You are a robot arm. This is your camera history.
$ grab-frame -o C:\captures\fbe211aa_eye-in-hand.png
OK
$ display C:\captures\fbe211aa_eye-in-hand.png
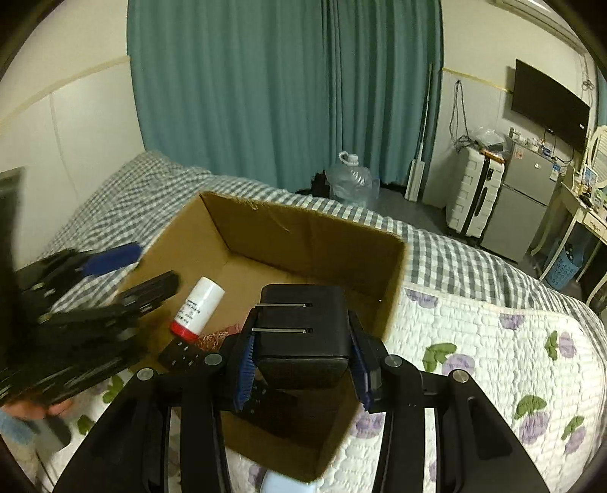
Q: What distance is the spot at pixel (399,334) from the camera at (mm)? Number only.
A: 233
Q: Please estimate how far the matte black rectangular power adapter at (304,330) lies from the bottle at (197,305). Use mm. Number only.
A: 189
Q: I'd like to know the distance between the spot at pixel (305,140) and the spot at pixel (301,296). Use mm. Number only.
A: 1809
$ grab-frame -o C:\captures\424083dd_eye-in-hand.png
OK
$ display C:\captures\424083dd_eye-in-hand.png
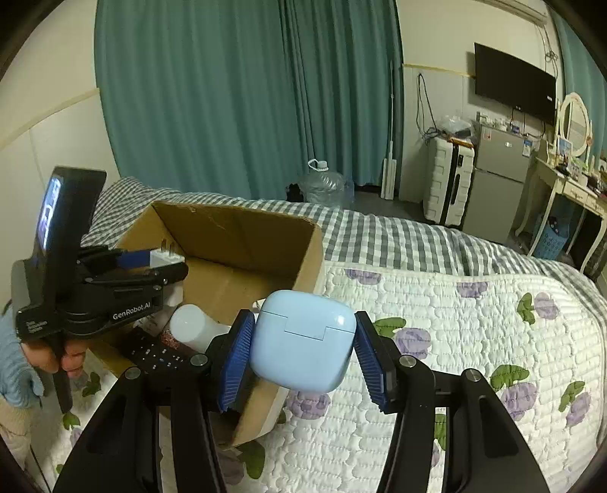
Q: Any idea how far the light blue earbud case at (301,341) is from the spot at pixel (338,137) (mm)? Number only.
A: 2083
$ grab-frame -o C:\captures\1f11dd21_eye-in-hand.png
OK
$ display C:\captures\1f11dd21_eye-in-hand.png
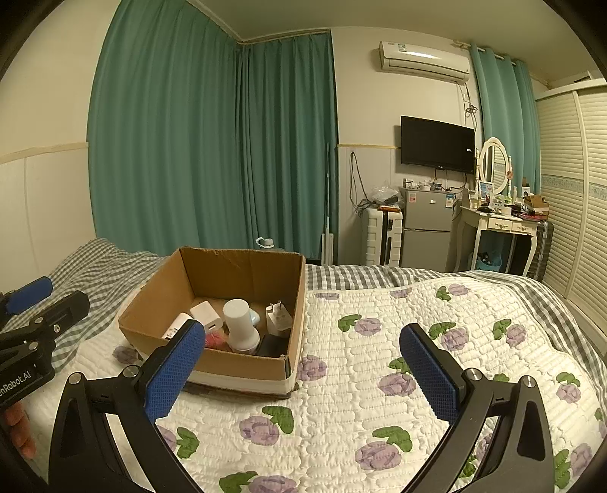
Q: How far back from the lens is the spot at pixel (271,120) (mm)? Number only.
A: 1990
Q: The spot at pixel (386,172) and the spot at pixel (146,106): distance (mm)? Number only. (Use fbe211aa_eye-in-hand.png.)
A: 1852
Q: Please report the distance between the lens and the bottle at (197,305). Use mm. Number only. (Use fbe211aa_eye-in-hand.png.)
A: 237
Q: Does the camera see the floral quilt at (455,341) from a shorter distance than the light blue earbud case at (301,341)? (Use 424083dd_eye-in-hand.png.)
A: no
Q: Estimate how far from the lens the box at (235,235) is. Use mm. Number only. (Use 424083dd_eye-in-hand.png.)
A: 249
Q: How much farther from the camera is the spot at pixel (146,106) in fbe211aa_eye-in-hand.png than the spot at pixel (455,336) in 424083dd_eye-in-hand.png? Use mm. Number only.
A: 455
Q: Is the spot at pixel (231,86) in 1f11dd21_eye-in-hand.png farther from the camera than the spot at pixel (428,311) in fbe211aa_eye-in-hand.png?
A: yes
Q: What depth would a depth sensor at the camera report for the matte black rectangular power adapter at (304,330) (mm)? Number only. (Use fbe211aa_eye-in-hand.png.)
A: 91
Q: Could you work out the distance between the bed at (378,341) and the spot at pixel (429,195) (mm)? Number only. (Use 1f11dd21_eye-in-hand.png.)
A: 1557
